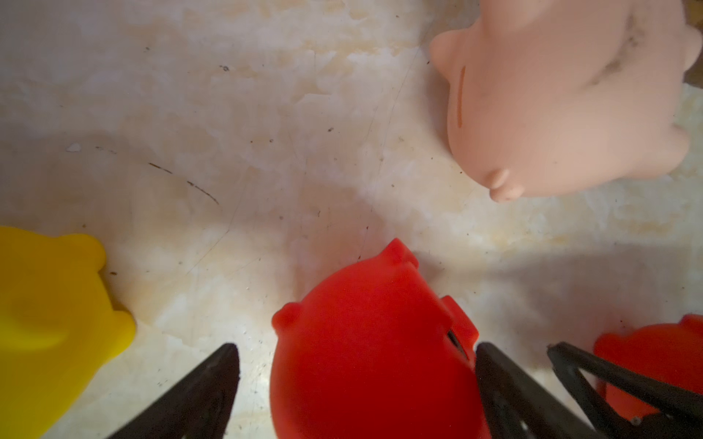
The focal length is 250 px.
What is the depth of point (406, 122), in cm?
18.6
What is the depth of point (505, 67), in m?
0.116
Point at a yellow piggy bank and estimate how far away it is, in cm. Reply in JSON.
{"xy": [64, 333], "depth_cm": 10.3}
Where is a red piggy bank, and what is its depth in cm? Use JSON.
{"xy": [384, 368], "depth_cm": 8.0}
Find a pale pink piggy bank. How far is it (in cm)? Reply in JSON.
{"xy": [565, 74], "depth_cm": 10.4}
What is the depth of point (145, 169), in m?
0.157
